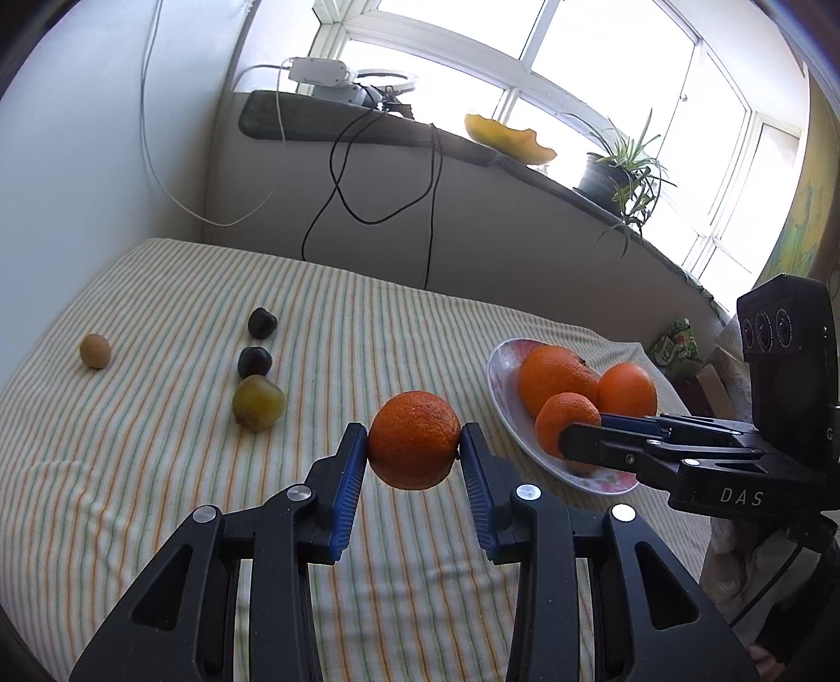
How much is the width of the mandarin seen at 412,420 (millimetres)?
32 mm.
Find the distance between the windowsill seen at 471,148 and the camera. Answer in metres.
0.440 m.
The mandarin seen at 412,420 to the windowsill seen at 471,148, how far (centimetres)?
48.8 cm.
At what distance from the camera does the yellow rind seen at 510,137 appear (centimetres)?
43.8 cm.
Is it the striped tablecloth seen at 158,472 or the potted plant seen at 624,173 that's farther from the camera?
The potted plant.
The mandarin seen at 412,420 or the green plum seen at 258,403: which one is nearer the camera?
The mandarin.
